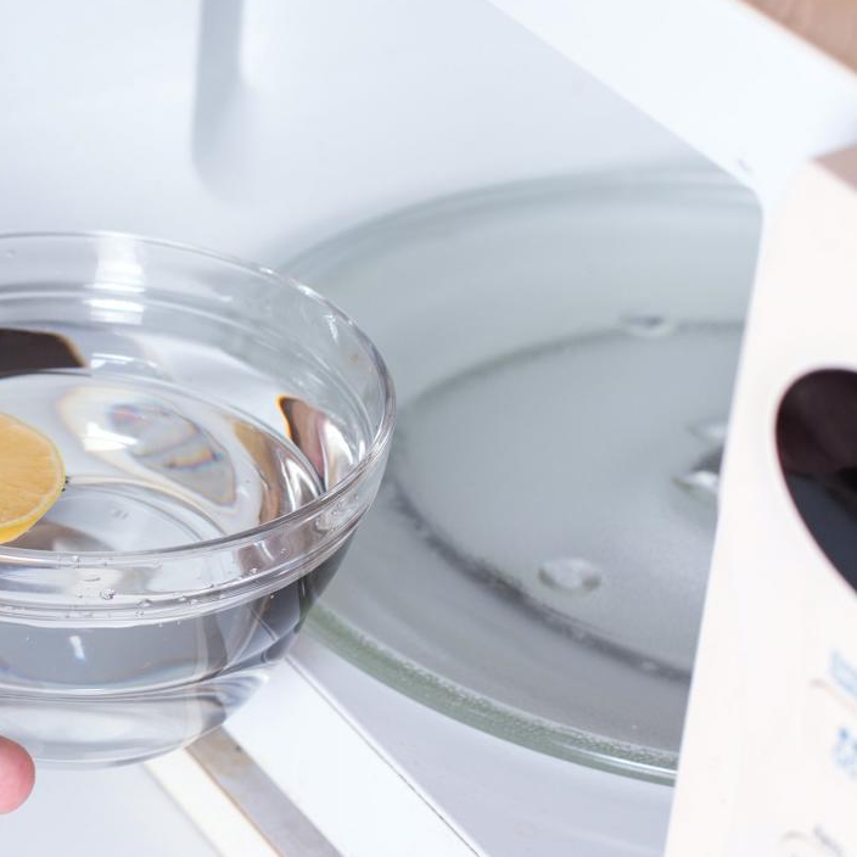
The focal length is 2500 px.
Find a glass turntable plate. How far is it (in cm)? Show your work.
Position in the image: (545, 451)
Opposite edges: (524, 741), (573, 179)
Span in pixels = sqrt((573 - 524)^2 + (741 - 179)^2) = 564 px
Real span: about 14.6 cm
Depth = focal length * real span / span in pixels = 2500 * 14.6 / 564 = 64.7 cm
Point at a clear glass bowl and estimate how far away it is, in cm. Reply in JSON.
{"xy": [145, 498], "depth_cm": 60.1}
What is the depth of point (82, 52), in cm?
59.8
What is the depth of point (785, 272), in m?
0.39
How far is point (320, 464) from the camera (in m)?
0.59
